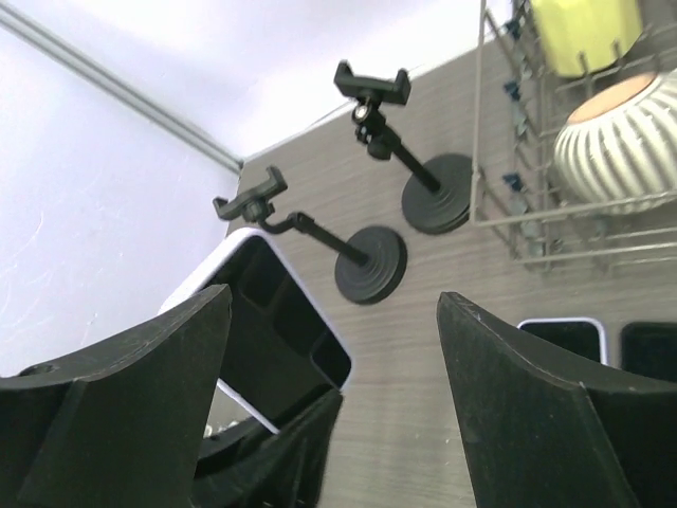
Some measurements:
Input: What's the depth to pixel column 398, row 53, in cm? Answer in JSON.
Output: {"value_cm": 67.8}
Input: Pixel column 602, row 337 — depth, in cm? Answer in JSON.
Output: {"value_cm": 34.5}
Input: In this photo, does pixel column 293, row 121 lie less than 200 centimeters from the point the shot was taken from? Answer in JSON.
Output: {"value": true}
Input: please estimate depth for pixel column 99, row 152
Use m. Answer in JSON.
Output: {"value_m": 0.757}
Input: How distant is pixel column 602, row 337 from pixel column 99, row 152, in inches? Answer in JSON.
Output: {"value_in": 32.4}
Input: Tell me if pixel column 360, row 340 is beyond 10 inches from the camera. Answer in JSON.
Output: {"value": true}
